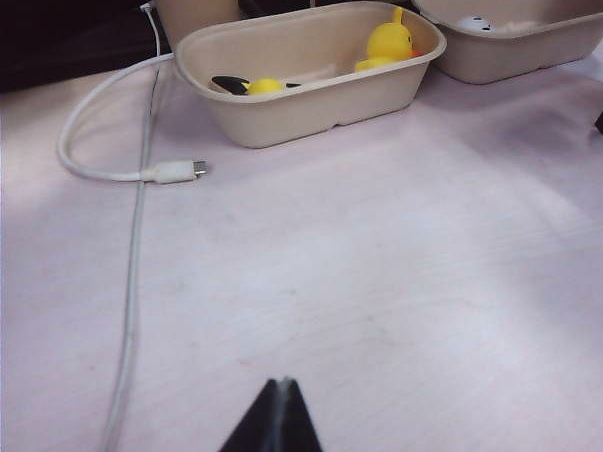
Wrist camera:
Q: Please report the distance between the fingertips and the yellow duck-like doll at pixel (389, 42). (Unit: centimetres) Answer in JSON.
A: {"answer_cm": 29.3}
